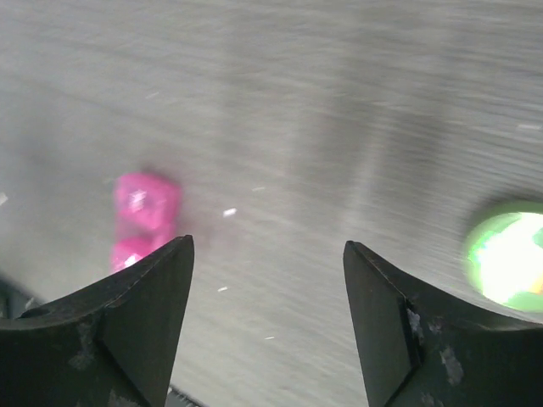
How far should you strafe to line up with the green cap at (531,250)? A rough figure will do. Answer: 12 cm to the right.
